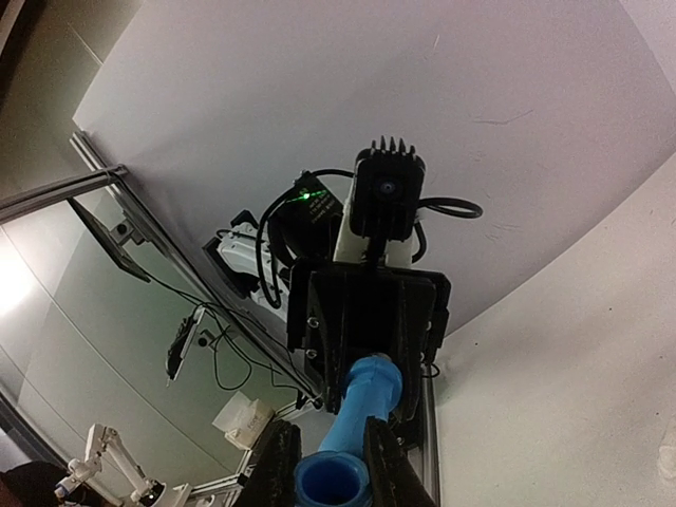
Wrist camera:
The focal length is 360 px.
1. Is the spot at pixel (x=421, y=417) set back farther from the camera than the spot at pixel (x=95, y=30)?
No.
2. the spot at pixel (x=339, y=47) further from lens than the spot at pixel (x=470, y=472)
Yes.
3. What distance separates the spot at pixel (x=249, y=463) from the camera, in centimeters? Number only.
81.6
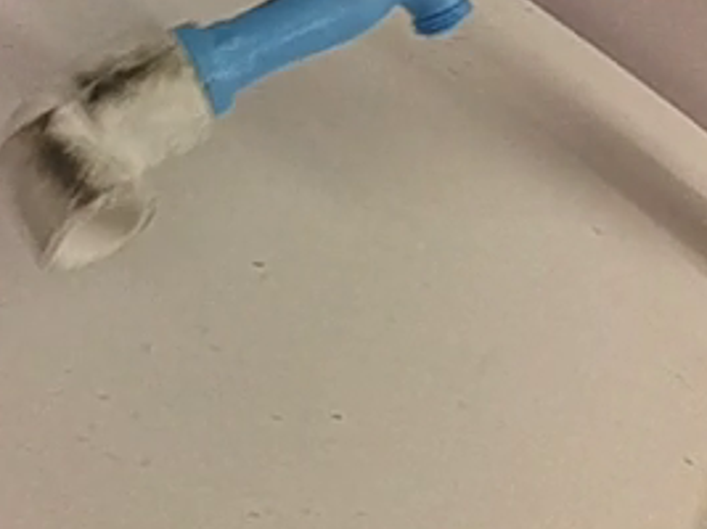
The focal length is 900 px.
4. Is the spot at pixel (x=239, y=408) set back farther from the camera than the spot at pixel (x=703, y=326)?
No.
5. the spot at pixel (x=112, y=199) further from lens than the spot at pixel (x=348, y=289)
No.
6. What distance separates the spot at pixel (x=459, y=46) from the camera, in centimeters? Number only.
62.5
